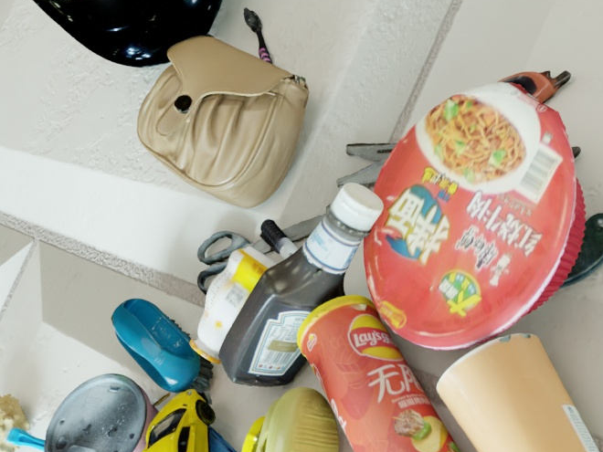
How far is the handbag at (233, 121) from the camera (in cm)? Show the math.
Opposite edges: (149, 90), (295, 157)
Physical size parallel to the image plane ≈ 16.5 cm
Size in the image = √((295 - 149)² + (157 - 90)²) = 161 px
Focal length ≈ 840 px
Distance from the camera = focal length · physical size / size in the image = 840 · 16.5 / 161 = 86.1 cm
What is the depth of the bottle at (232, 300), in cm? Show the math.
Opposite edges: (255, 249), (197, 352)
Physical size parallel to the image plane ≈ 10.9 cm
Size in the image = √((255 - 197)² + (352 - 249)²) = 118 px
Distance from the camera = focal length · physical size / size in the image = 840 · 10.9 / 118 = 77.6 cm
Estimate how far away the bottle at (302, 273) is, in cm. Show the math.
Opposite edges: (358, 183), (245, 384)
Physical size parallel to the image plane ≈ 18.8 cm
Size in the image = √((358 - 245)² + (384 - 183)²) = 231 px
Distance from the camera = focal length · physical size / size in the image = 840 · 18.8 / 231 = 68.4 cm
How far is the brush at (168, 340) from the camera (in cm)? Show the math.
Opposite edges: (122, 302), (203, 393)
Physical size parallel to the image plane ≈ 12.1 cm
Size in the image = √((203 - 122)² + (393 - 302)²) = 122 px
Distance from the camera = focal length · physical size / size in the image = 840 · 12.1 / 122 = 83.3 cm
